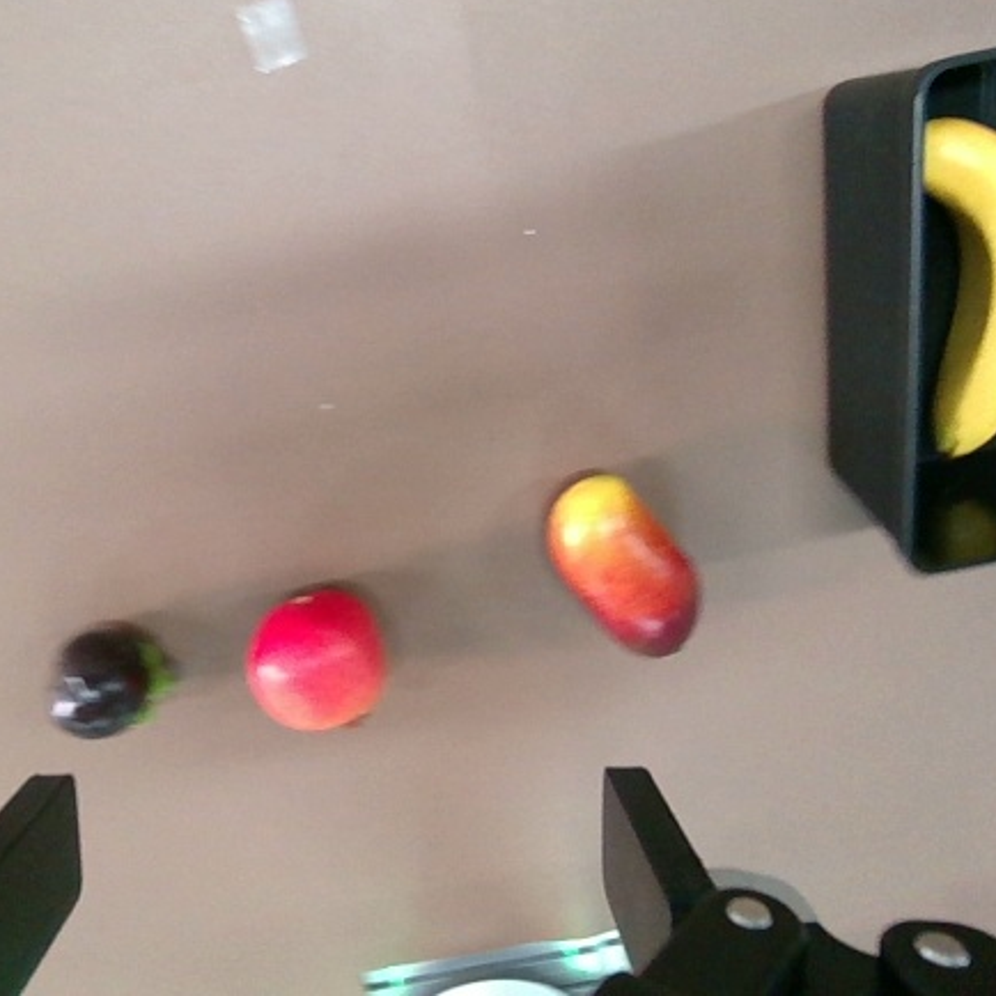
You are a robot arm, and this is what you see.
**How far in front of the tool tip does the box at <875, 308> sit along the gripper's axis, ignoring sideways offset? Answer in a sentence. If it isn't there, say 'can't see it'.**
The fingertips would come level with the box at <875, 308> after a forward move of 282 mm.

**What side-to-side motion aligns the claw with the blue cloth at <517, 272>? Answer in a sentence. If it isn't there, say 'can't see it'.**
can't see it

